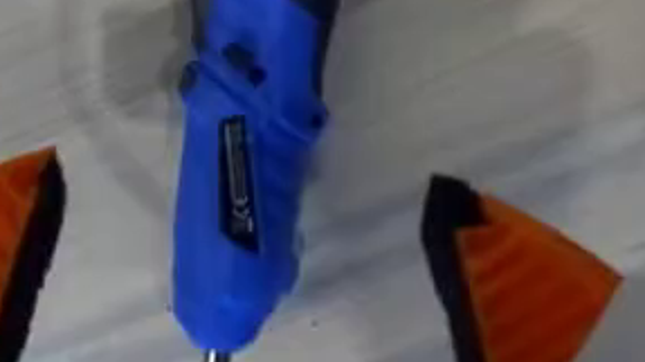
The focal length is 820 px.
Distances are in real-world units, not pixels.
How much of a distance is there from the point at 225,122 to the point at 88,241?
3.72 inches

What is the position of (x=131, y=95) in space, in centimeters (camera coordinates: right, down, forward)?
(-7.6, -3.4, 32.1)

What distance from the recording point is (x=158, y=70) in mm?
320

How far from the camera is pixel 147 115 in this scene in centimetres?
32.4

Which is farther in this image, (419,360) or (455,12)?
(419,360)

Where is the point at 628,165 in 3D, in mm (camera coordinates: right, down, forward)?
(122, -7, 348)

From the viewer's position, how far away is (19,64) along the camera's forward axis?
313 millimetres

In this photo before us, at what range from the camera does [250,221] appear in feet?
0.967

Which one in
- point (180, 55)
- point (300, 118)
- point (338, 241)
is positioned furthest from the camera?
point (338, 241)

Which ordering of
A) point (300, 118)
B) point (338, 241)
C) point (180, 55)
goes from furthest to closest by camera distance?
point (338, 241) > point (180, 55) > point (300, 118)

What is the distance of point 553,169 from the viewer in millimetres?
346

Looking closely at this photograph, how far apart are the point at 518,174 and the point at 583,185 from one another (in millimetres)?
27

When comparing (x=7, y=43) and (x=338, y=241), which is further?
(x=338, y=241)

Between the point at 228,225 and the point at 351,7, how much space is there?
9.8cm

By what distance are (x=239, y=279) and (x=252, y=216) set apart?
0.025 m

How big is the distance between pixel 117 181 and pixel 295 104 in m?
0.089

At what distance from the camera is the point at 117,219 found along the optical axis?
1.102 ft

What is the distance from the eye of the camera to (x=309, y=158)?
0.336m

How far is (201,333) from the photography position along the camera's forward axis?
31.2cm

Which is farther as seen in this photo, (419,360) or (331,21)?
(419,360)

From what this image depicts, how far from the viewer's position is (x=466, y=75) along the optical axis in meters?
0.331

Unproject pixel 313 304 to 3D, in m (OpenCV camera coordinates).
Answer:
(-0.004, 0.053, 0.355)

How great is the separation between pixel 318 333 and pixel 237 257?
0.077 m
